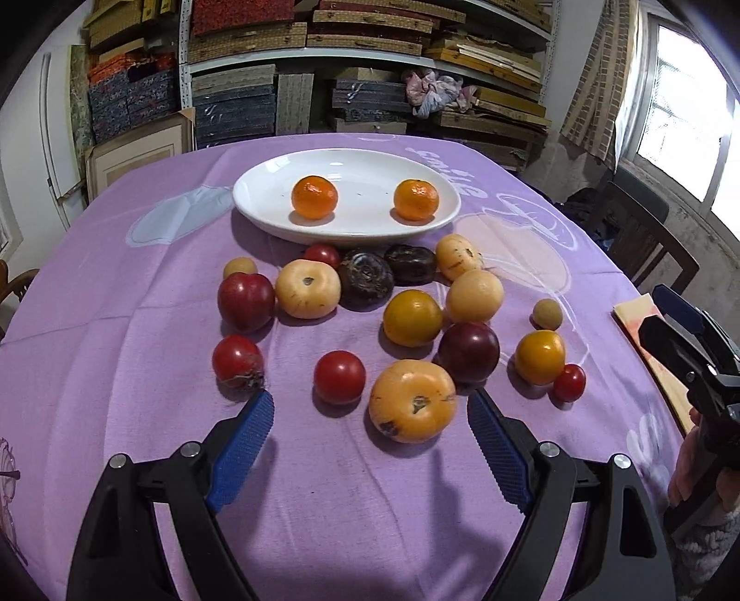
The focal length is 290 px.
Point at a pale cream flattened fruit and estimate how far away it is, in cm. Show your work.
Pixel: (308, 288)
Endpoints: (274, 289), (341, 289)
Size in pixels = 341 - 274 = 67 px
Physical size: about 4.6 cm
Depth = focal length * physical size / size in pixels = 290 * 4.6 / 67 = 19.9 cm
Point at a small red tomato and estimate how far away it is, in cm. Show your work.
Pixel: (339, 377)
Endpoints: (339, 350), (339, 406)
Size in pixels = 406 - 350 = 56 px
Physical size: about 3.0 cm
Depth = focal length * physical size / size in pixels = 290 * 3.0 / 56 = 15.5 cm
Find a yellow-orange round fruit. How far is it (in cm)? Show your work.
Pixel: (412, 317)
Endpoints: (386, 306), (439, 332)
Size in pixels = sqrt((439 - 386)^2 + (332 - 306)^2) = 59 px
Physical size: about 3.8 cm
Depth = focal length * physical size / size in pixels = 290 * 3.8 / 59 = 18.7 cm
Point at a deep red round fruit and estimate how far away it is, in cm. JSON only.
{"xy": [245, 302], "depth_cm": 16.5}
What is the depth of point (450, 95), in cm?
105.2
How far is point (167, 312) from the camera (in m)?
0.19
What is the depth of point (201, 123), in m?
0.93
